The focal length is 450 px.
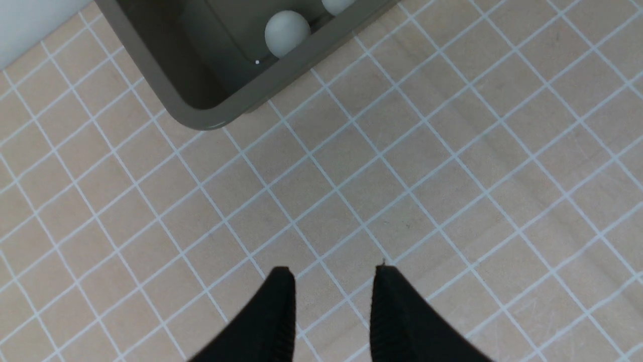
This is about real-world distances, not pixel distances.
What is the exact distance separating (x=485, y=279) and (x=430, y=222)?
6.2 centimetres

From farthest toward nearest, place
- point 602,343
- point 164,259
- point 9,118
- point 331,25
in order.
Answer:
point 9,118 → point 164,259 → point 602,343 → point 331,25

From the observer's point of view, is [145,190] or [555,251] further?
[145,190]

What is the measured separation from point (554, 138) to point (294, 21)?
0.770 feet

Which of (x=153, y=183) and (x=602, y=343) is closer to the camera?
(x=602, y=343)

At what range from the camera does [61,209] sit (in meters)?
0.428

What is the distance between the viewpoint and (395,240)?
0.381m

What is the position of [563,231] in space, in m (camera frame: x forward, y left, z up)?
(0.363, -0.192, -0.036)

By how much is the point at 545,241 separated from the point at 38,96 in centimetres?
48.2

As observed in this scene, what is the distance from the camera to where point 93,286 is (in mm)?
414

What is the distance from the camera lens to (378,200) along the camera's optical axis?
0.387 m

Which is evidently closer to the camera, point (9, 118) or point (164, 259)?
point (164, 259)

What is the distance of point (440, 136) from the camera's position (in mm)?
386

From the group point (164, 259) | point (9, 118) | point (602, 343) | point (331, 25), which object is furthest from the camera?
point (9, 118)

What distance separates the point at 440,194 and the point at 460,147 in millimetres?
43

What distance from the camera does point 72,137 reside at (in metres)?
0.435

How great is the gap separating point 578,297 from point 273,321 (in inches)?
13.61

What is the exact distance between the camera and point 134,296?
40.7 centimetres

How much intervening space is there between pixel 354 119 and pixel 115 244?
24.5 cm

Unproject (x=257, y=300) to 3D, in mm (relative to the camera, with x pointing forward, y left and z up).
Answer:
(96, 14, -24)

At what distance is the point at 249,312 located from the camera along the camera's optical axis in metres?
0.091

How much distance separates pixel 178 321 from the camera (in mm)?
399

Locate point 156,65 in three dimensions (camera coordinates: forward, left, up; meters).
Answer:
(0.331, 0.121, 0.089)
